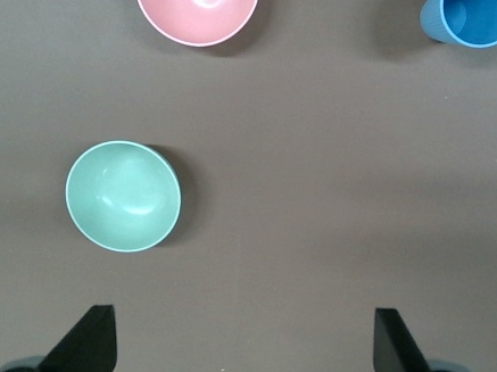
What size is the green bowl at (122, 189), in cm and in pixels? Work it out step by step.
Physical span ~ 13.4 cm
Edge pixels: (66, 196), (180, 196)
Span in pixels = 180 - 66 = 114 px
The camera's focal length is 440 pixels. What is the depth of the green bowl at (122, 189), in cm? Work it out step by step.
Depth = focal length * physical span / span in pixels = 440 * 13.4 / 114 = 51.7 cm
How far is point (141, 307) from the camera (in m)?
0.598
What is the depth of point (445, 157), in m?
0.552
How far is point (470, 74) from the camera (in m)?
0.533
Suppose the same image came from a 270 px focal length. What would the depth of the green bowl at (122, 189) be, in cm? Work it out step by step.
Depth = focal length * physical span / span in pixels = 270 * 13.4 / 114 = 31.7 cm
